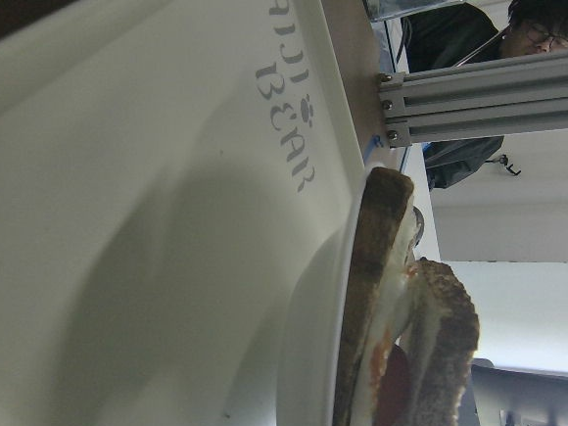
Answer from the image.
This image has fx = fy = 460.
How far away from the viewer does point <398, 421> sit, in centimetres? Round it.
Approx. 15 cm
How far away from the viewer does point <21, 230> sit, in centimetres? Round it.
Approx. 11 cm
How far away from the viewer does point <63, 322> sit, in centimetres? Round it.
Approx. 12 cm
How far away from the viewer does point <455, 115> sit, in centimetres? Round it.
Approx. 43 cm
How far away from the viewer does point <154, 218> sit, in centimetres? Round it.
Approx. 16 cm
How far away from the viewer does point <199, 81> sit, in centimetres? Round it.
Approx. 19 cm
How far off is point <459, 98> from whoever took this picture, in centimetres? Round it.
Approx. 42 cm
